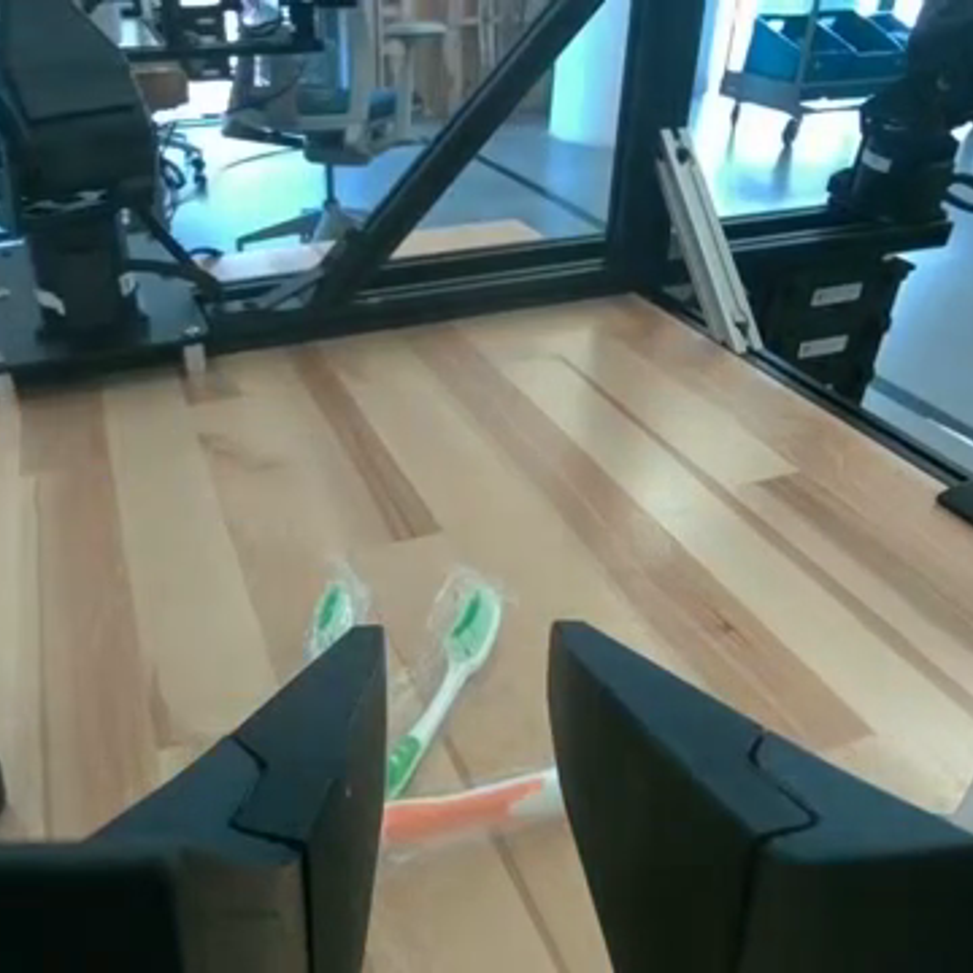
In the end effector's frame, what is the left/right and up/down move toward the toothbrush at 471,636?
right: 1.7 centimeters, then down: 10.3 centimeters

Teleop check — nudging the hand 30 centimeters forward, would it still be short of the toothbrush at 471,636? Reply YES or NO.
NO

